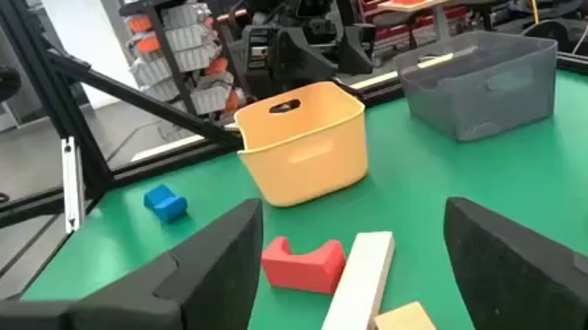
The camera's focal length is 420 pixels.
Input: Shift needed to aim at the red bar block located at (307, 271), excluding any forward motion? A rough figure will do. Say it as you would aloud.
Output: left one inch; down six inches
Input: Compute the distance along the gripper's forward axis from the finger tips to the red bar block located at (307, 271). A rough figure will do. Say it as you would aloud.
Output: seven inches
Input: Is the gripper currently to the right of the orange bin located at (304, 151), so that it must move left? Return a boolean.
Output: true
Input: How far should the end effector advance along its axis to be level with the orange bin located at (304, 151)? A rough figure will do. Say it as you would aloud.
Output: twelve inches
